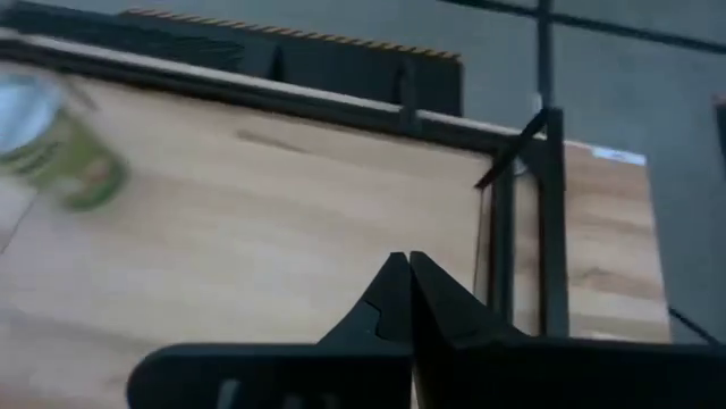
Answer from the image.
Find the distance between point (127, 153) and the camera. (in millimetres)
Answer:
Around 399 mm.
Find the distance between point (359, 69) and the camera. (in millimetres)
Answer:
Around 1114 mm.
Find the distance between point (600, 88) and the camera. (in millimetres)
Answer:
Around 1642 mm.
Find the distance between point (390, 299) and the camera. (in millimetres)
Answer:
Around 75 mm.
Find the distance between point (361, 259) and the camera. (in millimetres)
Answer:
Around 377 mm.
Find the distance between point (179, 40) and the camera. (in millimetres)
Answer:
Around 790 mm.
